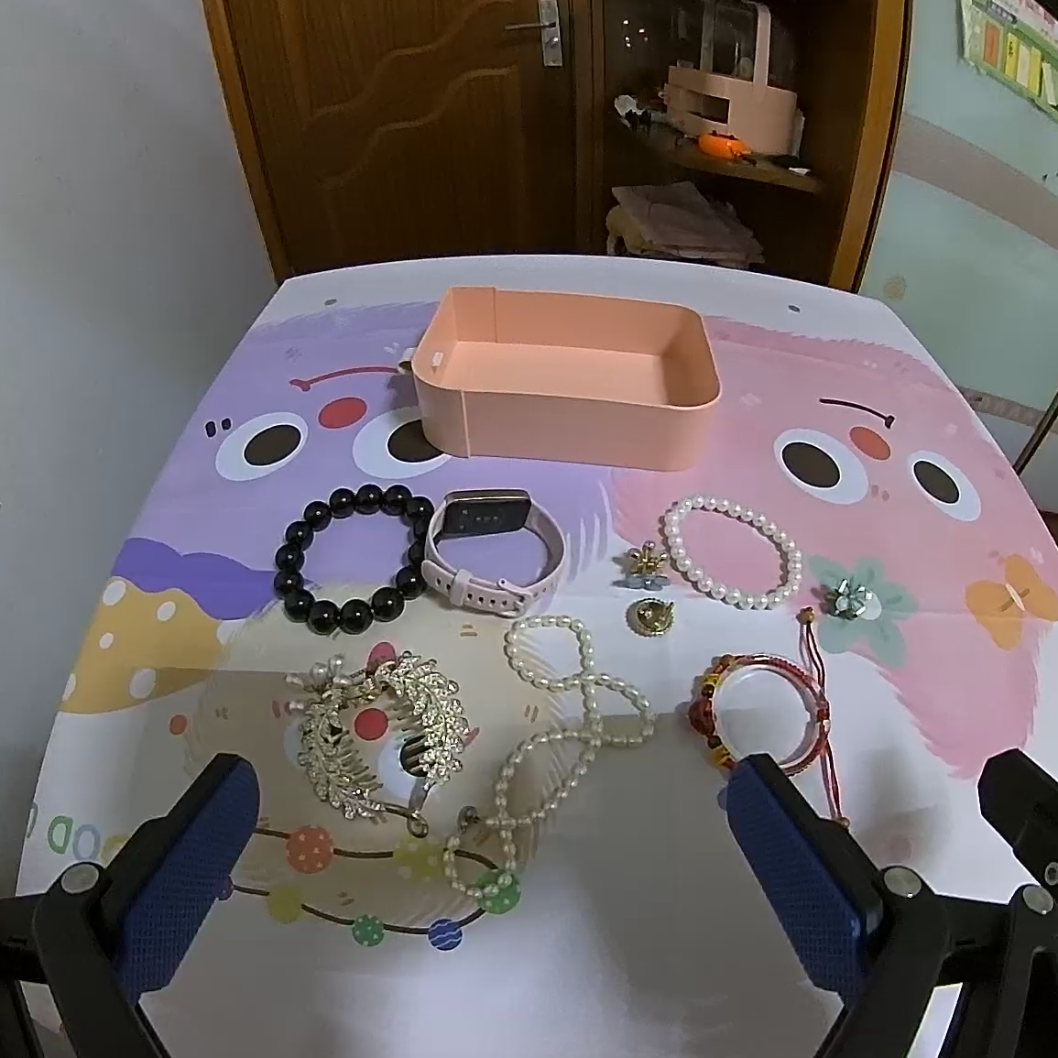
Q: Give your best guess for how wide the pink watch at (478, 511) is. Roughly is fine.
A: 7 centimeters.
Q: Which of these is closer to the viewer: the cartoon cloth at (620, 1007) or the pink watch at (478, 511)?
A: The cartoon cloth.
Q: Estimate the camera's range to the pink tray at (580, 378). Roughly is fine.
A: 36 centimeters.
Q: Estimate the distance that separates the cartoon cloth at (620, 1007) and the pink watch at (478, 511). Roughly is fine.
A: 23 centimeters.
